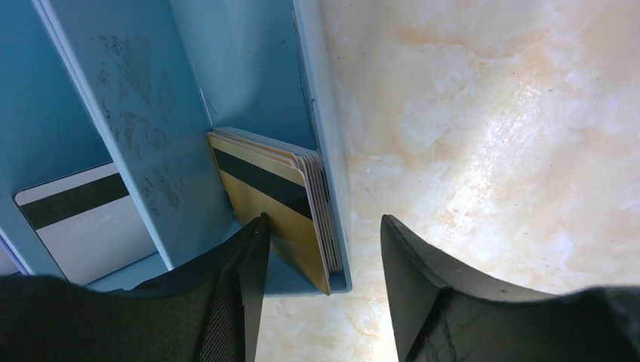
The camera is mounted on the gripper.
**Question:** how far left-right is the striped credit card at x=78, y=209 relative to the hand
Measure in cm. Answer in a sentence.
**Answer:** The left/right gap between the gripper fingers and the striped credit card at x=78, y=209 measures 11.7 centimetres left.

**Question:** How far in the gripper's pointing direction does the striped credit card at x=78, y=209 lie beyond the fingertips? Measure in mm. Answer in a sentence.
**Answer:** The approach depth from the fingertips to the striped credit card at x=78, y=209 is about 7 millimetres.

